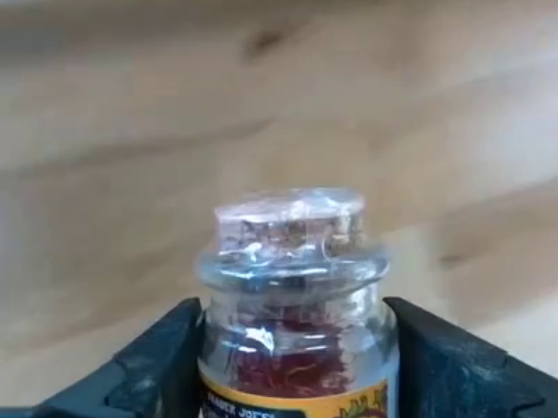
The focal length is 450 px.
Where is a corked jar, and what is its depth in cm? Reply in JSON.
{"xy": [298, 362], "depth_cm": 7.5}
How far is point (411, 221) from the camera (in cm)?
15.1
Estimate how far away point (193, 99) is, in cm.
12.9
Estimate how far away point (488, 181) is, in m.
0.160
